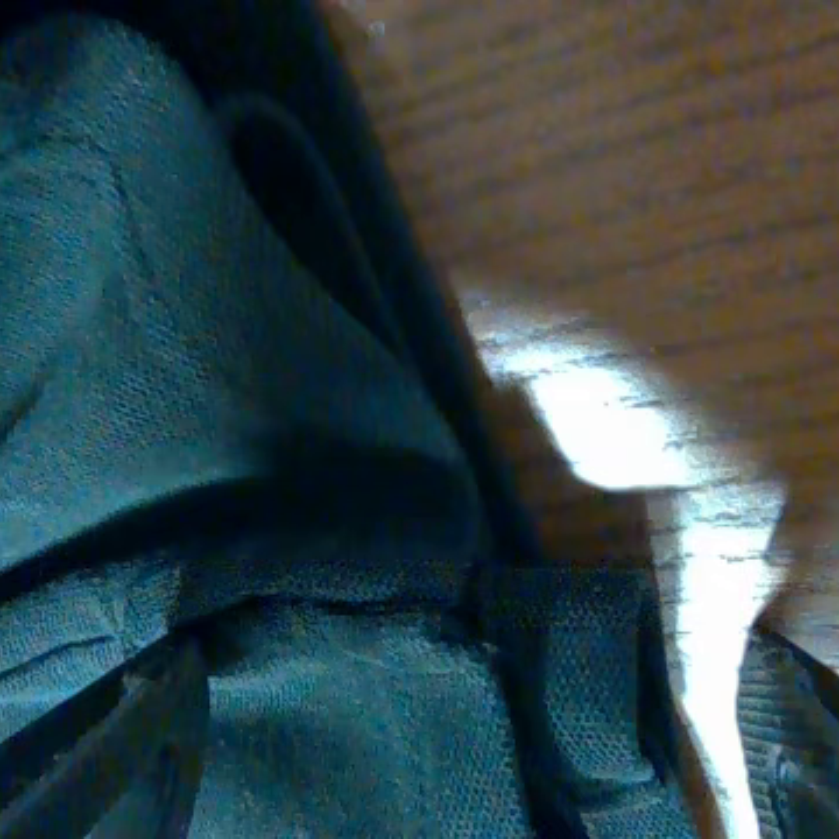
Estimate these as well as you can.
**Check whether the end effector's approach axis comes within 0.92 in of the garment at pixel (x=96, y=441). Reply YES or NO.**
NO

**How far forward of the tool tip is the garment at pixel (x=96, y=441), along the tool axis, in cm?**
1.2 cm

